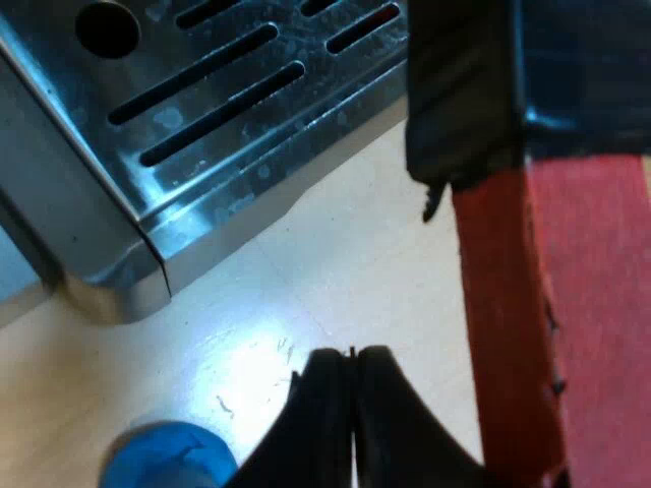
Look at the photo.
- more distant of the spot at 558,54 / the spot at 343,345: the spot at 343,345
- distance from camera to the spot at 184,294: 24.4 centimetres
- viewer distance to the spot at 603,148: 6.6 centimetres
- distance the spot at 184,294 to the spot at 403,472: 18.2 centimetres
